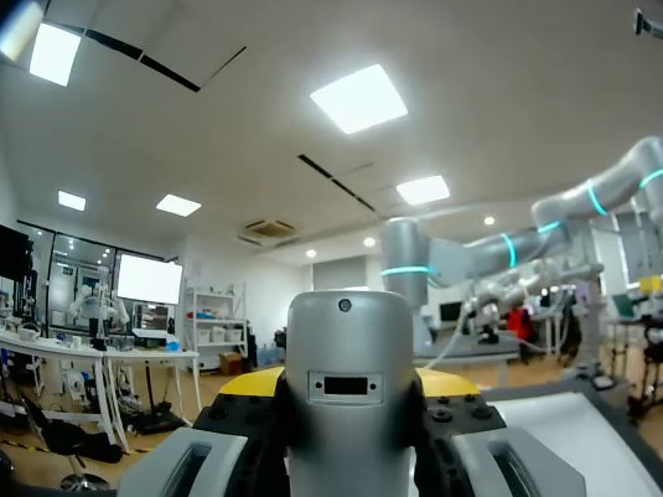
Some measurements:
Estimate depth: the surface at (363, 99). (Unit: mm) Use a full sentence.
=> Seen from the camera, the surface at (363, 99) lies at a depth of 1795 millimetres.
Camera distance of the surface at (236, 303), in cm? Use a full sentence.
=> The surface at (236, 303) sits 499.3 centimetres from the camera.
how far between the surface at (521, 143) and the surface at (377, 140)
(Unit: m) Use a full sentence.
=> Between the surface at (521, 143) and the surface at (377, 140), the distance is 1.621 metres.
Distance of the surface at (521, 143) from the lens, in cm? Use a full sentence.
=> In camera coordinates, the surface at (521, 143) has a depth of 214.8 centimetres.
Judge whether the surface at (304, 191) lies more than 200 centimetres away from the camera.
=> yep
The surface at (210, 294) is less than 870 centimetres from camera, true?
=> yep
